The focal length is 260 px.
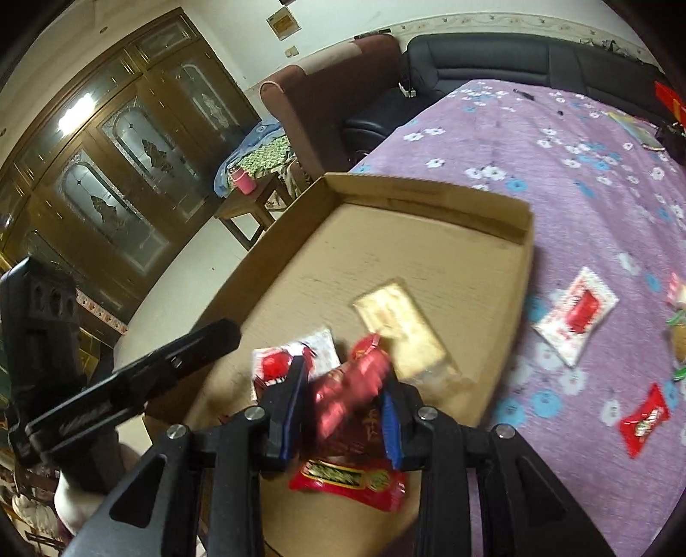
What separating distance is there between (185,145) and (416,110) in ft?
7.98

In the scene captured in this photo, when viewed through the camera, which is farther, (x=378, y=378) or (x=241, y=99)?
(x=241, y=99)

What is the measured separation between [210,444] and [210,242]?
8.571 feet

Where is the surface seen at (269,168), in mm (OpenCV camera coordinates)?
(-444, -814, 1512)

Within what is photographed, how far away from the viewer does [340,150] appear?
123.0cm

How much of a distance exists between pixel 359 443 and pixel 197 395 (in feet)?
0.59

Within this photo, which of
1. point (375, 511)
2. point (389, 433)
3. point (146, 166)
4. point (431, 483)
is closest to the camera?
point (431, 483)

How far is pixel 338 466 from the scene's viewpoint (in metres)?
0.12

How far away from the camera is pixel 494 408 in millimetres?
125

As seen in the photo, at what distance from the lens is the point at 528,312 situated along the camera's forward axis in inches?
5.70

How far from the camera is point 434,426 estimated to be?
0.235 ft

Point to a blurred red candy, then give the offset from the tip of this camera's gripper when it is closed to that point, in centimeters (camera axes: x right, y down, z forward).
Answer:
(351,385), offset (0.3, -0.4, -3.9)

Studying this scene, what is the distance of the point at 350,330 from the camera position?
18.7 centimetres

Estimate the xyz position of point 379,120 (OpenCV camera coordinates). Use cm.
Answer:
(18.9, -81.7, 102.6)

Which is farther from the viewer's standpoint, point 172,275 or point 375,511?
point 172,275

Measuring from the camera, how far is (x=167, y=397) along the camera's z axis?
0.629 ft

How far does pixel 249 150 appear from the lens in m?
1.96

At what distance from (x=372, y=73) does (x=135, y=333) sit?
3.02 meters
